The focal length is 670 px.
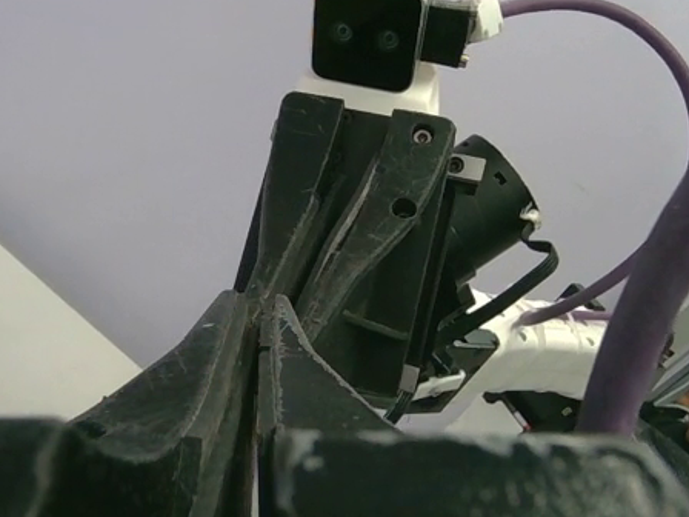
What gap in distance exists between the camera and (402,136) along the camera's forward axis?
22.9cm

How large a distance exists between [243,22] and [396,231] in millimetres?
649

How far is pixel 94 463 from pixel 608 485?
2.9 centimetres

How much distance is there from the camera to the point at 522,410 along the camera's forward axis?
569mm

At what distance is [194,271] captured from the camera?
86.2 cm

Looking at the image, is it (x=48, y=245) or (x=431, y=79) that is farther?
(x=48, y=245)

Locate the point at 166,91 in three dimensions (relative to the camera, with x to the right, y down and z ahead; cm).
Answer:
(-22.1, -20.7, 80.1)

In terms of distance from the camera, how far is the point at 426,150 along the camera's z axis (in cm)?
22.7

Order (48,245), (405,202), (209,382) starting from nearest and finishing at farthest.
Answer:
(209,382) < (405,202) < (48,245)

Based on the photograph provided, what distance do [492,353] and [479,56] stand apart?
0.529 m

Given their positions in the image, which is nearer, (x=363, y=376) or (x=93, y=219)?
(x=363, y=376)

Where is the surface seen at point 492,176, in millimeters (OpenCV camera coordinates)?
(68, -38, 313)

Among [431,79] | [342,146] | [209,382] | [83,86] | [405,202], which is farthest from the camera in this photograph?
[83,86]

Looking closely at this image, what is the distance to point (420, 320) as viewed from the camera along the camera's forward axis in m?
0.238

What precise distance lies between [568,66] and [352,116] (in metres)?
0.678

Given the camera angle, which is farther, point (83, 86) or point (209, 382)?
point (83, 86)

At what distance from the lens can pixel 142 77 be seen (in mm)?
796

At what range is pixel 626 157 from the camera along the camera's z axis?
87.2 centimetres

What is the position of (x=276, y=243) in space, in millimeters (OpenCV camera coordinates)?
(-20, -4, 193)

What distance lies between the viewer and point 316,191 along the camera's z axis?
8.53 inches

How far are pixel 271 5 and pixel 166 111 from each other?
0.182m

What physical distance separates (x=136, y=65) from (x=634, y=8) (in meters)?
0.611

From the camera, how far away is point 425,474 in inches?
1.32
